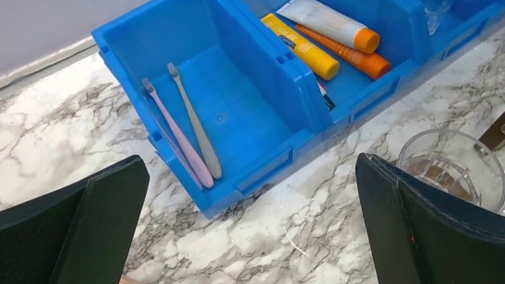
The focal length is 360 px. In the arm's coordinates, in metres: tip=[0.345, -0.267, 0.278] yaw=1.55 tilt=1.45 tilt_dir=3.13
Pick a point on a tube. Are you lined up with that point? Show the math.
Tube: pixel (306, 11)
Going straight down, the gripper lands at: (280, 274)
Offset right in the image ≈ 0.046 m
Offset up in the image ≈ 0.338 m
Image right, in the arm's axes = (cos(yaw), sin(yaw)) = (cos(1.55), sin(1.55)) = (0.021, 1.000)
Image up, in the arm's axes = (-sin(yaw), cos(yaw)) = (-1.000, 0.021)
Move = offset right × image right + offset up × image up = 0.046 × (0.021, 1.000) + 0.338 × (-1.000, 0.021) = (-0.337, 0.053) m
Target = tip + move = (0.345, -0.267) + (-0.337, 0.053) = (0.008, -0.214) m
Distance to move = √((-0.337)² + 0.053²) = 0.341 m
Lined up (within 0.02 m)? 0.341 ≥ 0.02, so no
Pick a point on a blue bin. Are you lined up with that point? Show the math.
Blue bin: pixel (268, 121)
Going straight down, the gripper lands at: (280, 274)
Offset right in the image ≈ -0.012 m
Offset up in the image ≈ 0.177 m
Image right, in the arm's axes = (cos(yaw), sin(yaw)) = (cos(1.55), sin(1.55)) = (0.021, 1.000)
Image up, in the arm's axes = (-sin(yaw), cos(yaw)) = (-1.000, 0.021)
Move = offset right × image right + offset up × image up = -0.012 × (0.021, 1.000) + 0.177 × (-1.000, 0.021) = (-0.177, -0.008) m
Target = tip + move = (0.345, -0.267) + (-0.177, -0.008) = (0.168, -0.275) m
Distance to move = √((-0.177)² + (-0.008)²) = 0.177 m
Lined up (within 0.02 m)? 0.177 ≥ 0.02, so no
